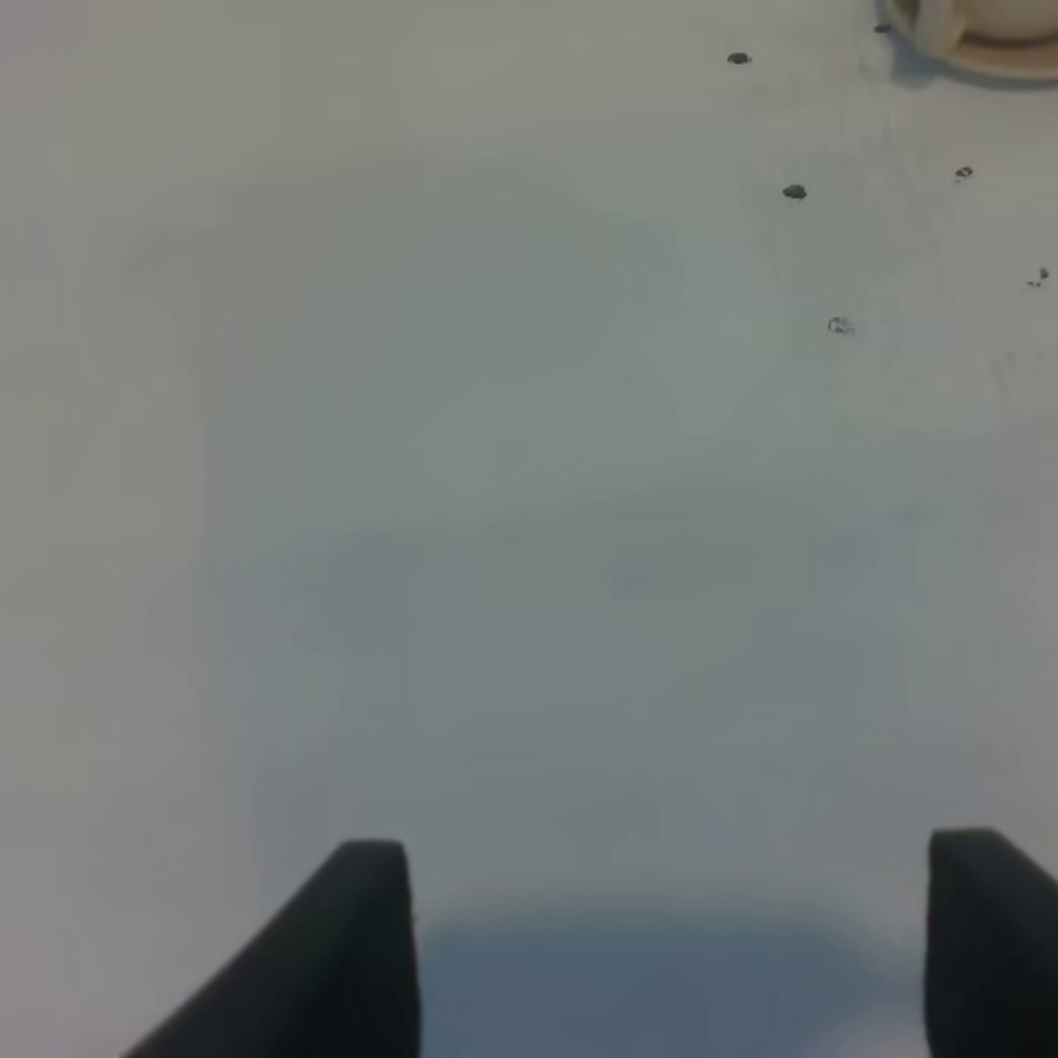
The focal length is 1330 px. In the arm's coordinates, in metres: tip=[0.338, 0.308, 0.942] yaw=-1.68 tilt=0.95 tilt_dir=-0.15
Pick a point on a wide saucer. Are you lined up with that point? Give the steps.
Wide saucer: pixel (1054, 49)
Where the gripper would land, going straight down: below the picture
Offset right in the picture ≈ 0.167 m
Offset up in the picture ≈ 0.367 m
Picture right, in the arm's axes = (cos(yaw), sin(yaw)) = (cos(-1.68), sin(-1.68)) = (-0.109, -0.994)
Picture up, in the arm's axes = (-sin(yaw), cos(yaw)) = (0.994, -0.109)
Move = offset right × picture right + offset up × picture up = 0.167 × (-0.109, -0.994) + 0.367 × (0.994, -0.109) = (0.347, -0.206) m
Target = tip + move = (0.338, 0.308) + (0.347, -0.206) = (0.685, 0.102) m
Length of the move = √(0.347² + (-0.206)²) = 0.404 m
Lined up (within 0.02 m)? 0.404 ≥ 0.02, so no
